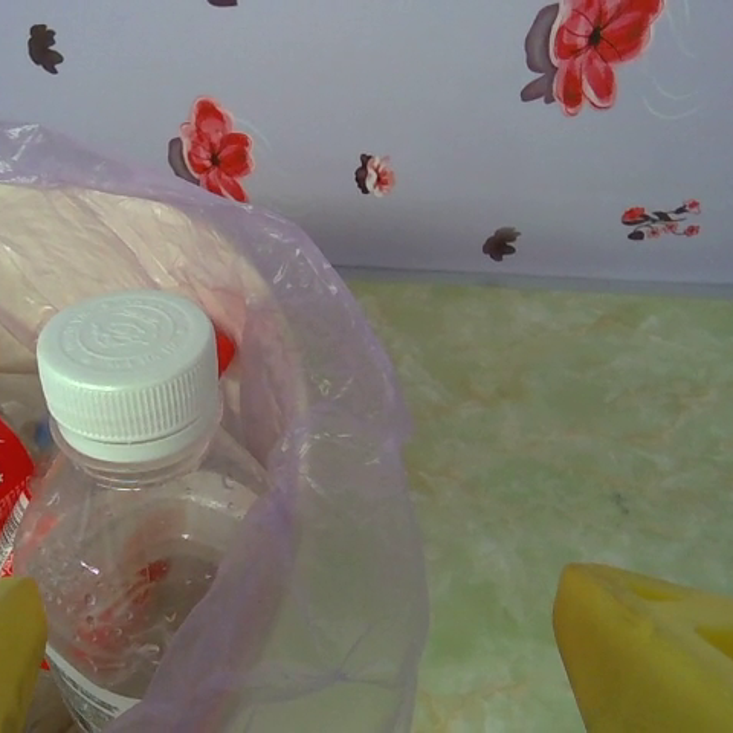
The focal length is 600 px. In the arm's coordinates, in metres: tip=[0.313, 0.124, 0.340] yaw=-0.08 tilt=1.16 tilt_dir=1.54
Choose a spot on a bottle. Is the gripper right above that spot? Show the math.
Bottle: pixel (148, 489)
Spot straight below the gripper: below the picture
Offset right in the picture ≈ -0.031 m
Offset up in the picture ≈ 0.028 m
Picture right, in the arm's axes = (cos(yaw), sin(yaw)) = (cos(-0.08), sin(-0.08)) = (0.997, -0.080)
Picture up, in the arm's axes = (-sin(yaw), cos(yaw)) = (0.080, 0.997)
Move = offset right × picture right + offset up × picture up = -0.031 × (0.997, -0.080) + 0.028 × (0.080, 0.997) = (-0.029, 0.030) m
New position = tip + move = (0.313, 0.124) + (-0.029, 0.030) = (0.284, 0.154) m
Length of the move = √((-0.029)² + 0.030²) = 0.042 m
Lined up (within 0.02 m)? 0.042 ≥ 0.02, so no
